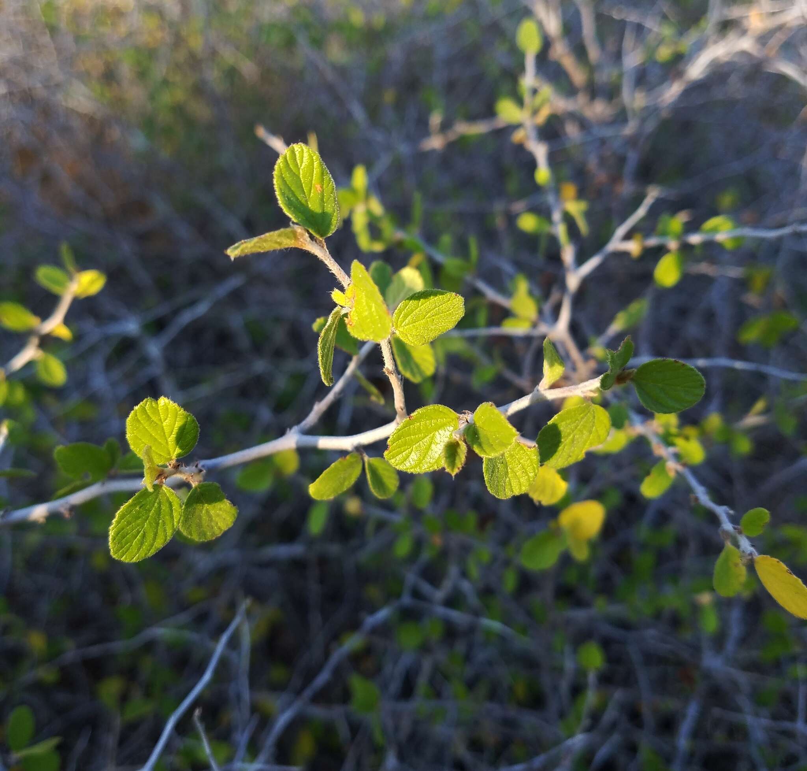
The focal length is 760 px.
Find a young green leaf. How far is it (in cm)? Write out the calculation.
Pixel: (307, 190)
Endpoints: (289, 147), (327, 236)
Apparent size = √((327 - 289)² + (236 - 147)²) = 97 px
Actual size ≈ 2.1 cm
Distance from the camera = focal length × actual size / apparent size = 760 × 2.1 / 97 = 16.5 cm
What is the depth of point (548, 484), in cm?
20.1
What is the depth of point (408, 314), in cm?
16.0
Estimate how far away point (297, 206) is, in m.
0.16
